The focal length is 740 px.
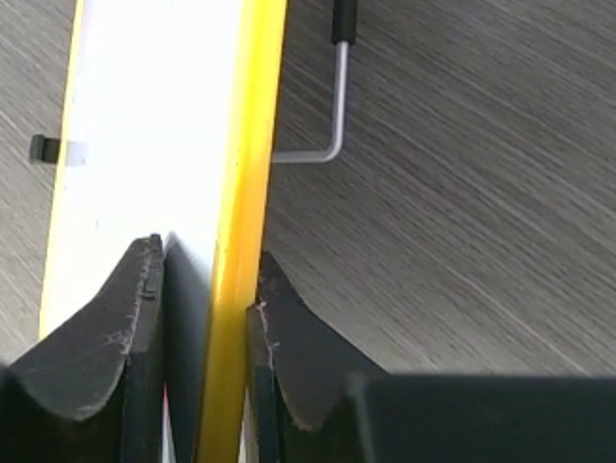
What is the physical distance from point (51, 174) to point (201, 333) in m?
0.307

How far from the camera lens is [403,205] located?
0.315m

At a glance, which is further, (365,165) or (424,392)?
(365,165)

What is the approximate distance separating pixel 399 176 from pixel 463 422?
28.5 centimetres

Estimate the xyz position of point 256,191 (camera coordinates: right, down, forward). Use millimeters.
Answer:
(-8, -6, 113)

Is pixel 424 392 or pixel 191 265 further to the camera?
pixel 191 265

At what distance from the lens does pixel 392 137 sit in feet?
1.045

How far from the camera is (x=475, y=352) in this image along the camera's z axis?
0.988 ft

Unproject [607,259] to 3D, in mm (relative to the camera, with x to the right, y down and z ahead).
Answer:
(108, 10, 285)

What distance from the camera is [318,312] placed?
32.7 centimetres

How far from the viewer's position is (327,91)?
0.331 meters

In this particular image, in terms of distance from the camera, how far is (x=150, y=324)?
10.2 cm

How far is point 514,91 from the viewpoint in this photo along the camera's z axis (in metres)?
0.300

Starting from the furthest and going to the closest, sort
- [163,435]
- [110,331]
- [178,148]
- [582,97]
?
1. [582,97]
2. [178,148]
3. [163,435]
4. [110,331]

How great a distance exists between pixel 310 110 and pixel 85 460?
0.952 feet

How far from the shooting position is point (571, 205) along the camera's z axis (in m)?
0.290
